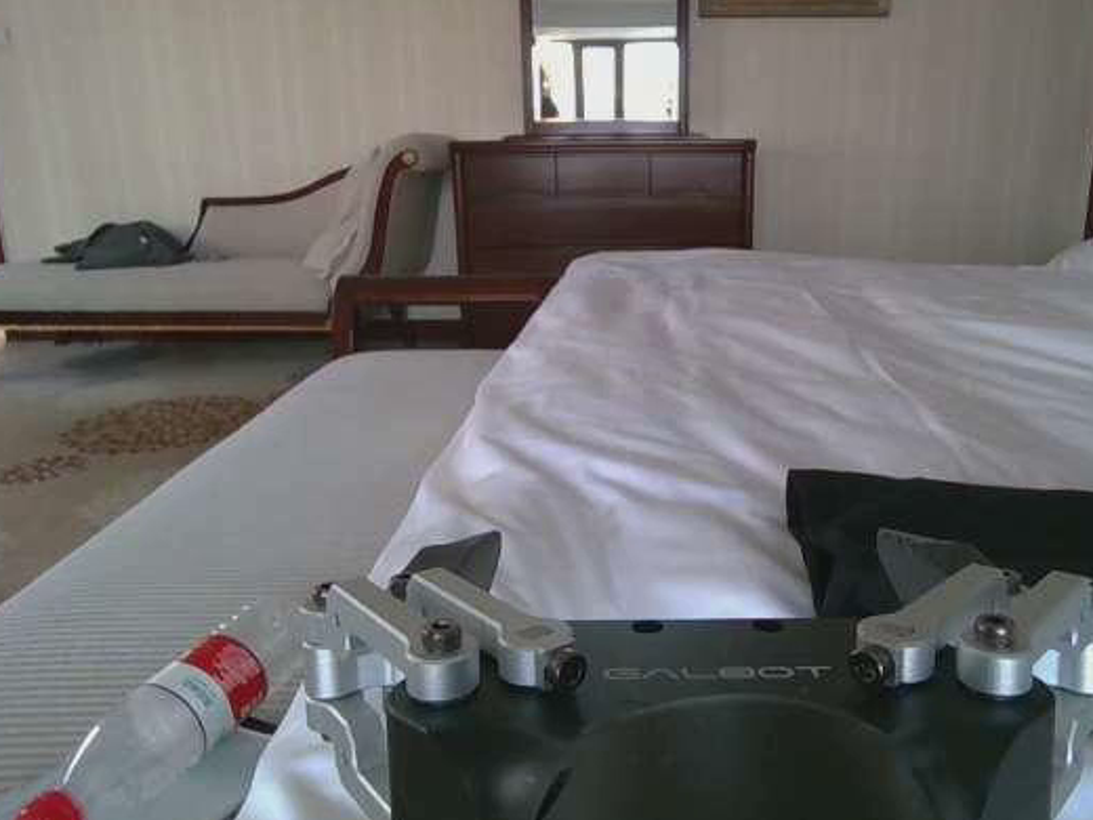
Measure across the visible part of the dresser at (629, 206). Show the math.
True size: about 114.2 cm
Opposite edges: (455, 206), (751, 206)
Size in the image = 751 - 455 = 296 px
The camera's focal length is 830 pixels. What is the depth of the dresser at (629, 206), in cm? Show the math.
Distance from the camera = focal length * true size / size in the image = 830 * 114.2 / 296 = 320.2 cm
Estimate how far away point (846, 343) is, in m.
0.964
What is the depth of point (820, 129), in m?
3.596
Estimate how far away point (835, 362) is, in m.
0.903
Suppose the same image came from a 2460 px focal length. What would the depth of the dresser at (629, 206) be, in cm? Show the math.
Distance from the camera = focal length * true size / size in the image = 2460 * 114.2 / 296 = 949.1 cm
